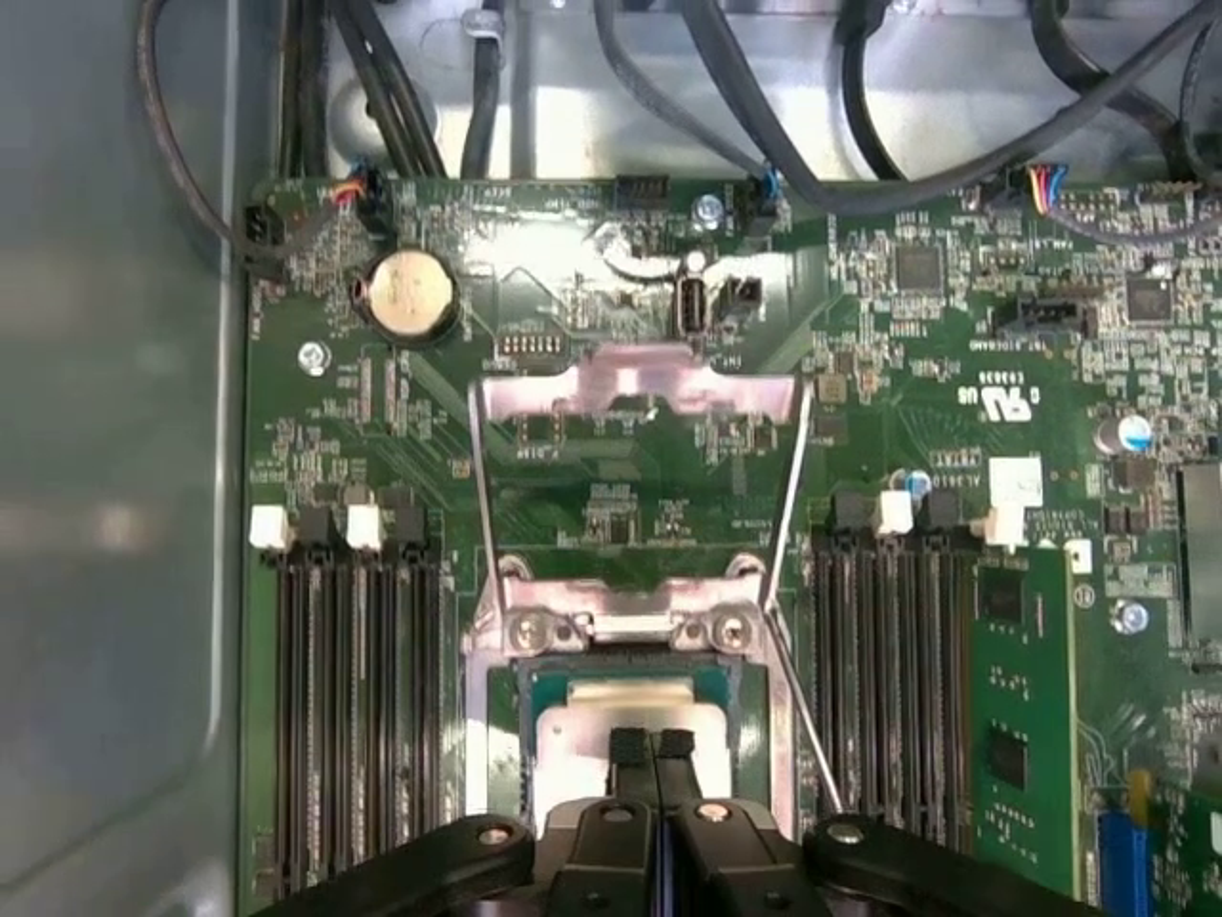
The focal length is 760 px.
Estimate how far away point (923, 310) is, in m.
0.185
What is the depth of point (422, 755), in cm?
17.3
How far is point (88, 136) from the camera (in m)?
0.127
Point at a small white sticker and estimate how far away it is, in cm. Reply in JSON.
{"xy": [1016, 478], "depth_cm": 18.2}
